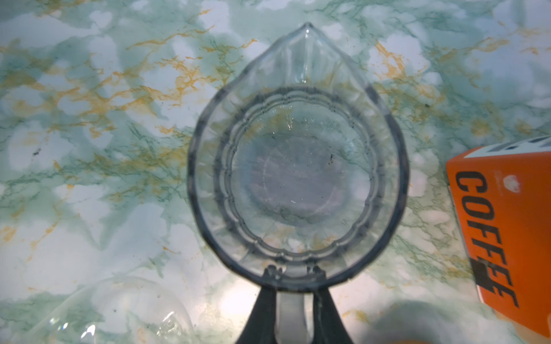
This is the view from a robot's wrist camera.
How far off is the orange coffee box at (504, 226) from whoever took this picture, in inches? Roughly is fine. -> 5 inches
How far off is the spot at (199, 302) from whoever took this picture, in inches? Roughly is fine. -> 6 inches
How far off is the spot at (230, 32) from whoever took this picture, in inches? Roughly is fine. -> 7 inches
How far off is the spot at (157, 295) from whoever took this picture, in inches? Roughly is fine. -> 6 inches
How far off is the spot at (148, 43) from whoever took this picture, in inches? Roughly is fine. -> 7 inches
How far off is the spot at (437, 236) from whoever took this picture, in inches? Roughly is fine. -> 6 inches
